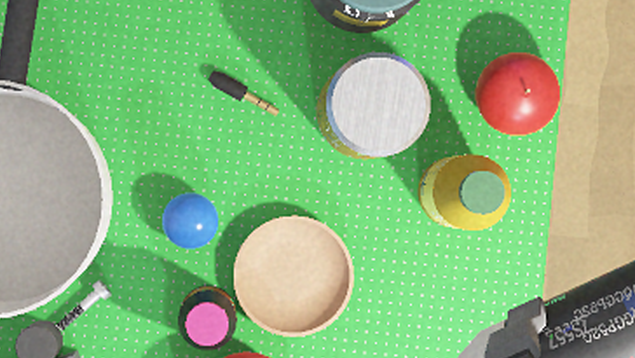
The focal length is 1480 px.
The camera depth at the bottle at 208,318 is 105.0 centimeters.
The distance from the camera to the surface at 171,107 is 114.5 centimeters.
Looking through the camera, the surface at 501,212 is about 106.2 centimeters away.
The surface at 571,96 appears at a camera distance of 197.6 centimeters.
The distance from the camera to the surface at 86,341 is 113.9 centimeters.
